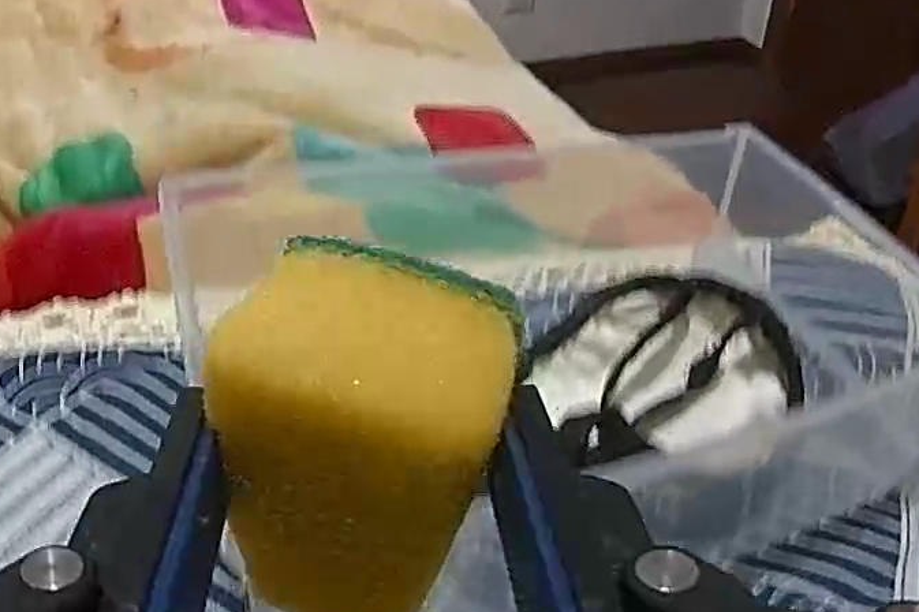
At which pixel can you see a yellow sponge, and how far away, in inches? (x=354, y=425), 3.8 inches
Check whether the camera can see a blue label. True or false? False
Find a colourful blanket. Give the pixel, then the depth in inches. (x=144, y=81), 25.5 inches
